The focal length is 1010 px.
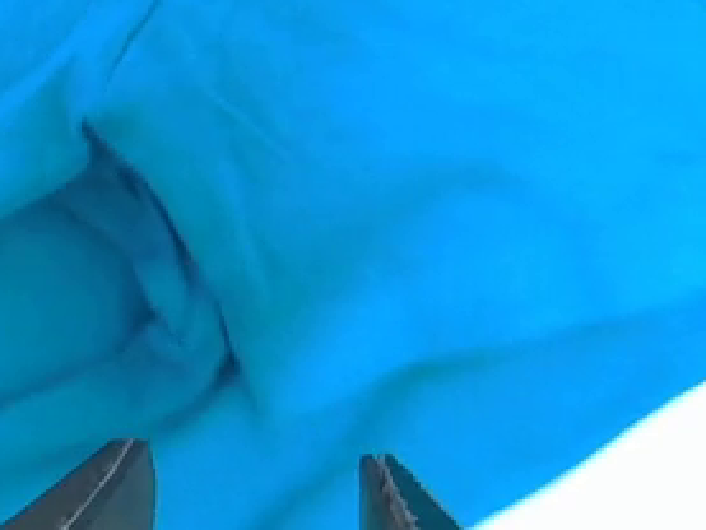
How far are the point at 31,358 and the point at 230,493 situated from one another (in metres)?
0.052

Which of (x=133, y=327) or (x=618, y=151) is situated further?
(x=618, y=151)

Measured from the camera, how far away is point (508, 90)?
0.225 m

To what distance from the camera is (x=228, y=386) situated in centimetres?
20.8

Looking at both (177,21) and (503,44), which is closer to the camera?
(177,21)

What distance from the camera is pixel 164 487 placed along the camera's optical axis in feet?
0.675

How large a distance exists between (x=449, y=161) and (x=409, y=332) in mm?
38

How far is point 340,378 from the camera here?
8.61 inches

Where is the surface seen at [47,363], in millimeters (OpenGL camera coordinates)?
(-60, -19, -193)

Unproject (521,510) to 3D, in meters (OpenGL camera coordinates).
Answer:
(0.041, -0.061, -0.246)

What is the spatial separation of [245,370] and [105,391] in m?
0.030

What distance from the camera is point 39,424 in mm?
193

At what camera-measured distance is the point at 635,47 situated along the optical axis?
0.237 meters

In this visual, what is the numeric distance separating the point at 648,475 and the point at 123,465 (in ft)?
0.565

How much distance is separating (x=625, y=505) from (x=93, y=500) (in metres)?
0.182

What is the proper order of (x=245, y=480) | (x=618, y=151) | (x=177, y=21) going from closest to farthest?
(x=177, y=21) → (x=245, y=480) → (x=618, y=151)

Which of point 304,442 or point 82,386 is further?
point 304,442

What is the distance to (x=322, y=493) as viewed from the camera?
0.728ft

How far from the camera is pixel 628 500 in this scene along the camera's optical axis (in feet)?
0.853

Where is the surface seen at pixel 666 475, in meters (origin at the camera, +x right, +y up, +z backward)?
(0.082, -0.055, -0.264)

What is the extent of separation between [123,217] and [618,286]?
120mm

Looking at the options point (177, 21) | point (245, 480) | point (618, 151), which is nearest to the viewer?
point (177, 21)

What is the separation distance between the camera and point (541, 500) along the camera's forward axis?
0.249m
